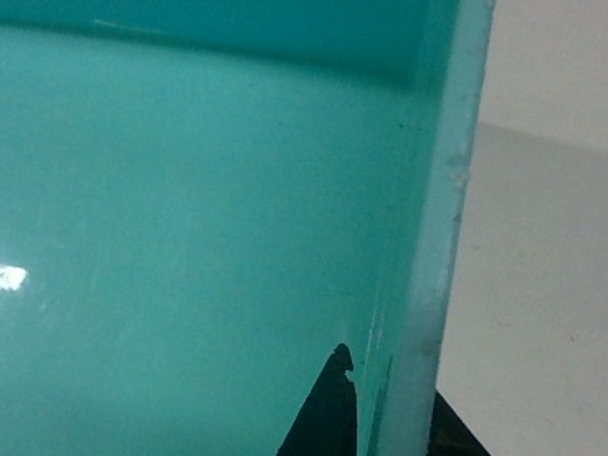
- the spot at x=48, y=116 distance to camera: 184 mm
- lens-to-spot at x=506, y=123 distance: 209 mm
- the spot at x=471, y=352 z-depth: 184 mm
- nearer item, the spot at x=98, y=392 vs the spot at x=567, y=222: the spot at x=98, y=392
- the spot at x=86, y=408 camera distance: 164 mm
- the spot at x=471, y=352 ↔ the spot at x=294, y=166 distance: 72 mm
